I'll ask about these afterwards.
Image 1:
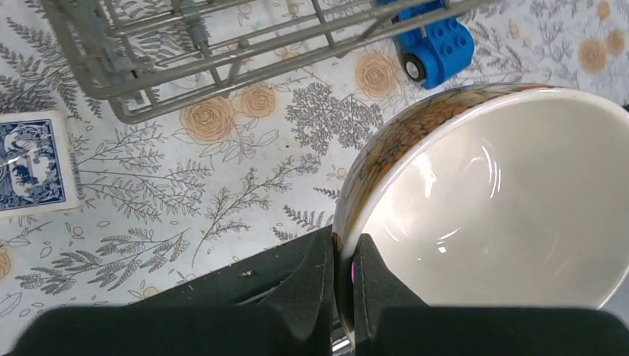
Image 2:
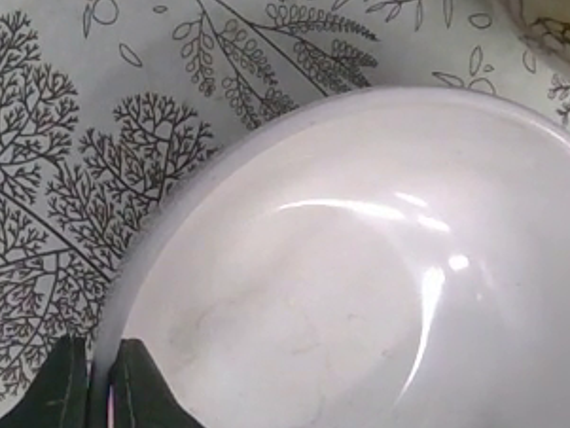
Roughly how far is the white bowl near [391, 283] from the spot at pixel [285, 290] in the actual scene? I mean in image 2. 0.9 inches
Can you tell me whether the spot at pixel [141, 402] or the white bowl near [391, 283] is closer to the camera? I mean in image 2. the spot at pixel [141, 402]
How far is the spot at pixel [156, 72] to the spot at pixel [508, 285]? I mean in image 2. 3.4 inches
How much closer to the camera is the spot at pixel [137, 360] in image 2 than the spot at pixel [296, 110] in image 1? 9.2 inches
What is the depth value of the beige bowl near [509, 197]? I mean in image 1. 7.1 inches
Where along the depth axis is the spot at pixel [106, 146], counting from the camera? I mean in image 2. 6.8 inches
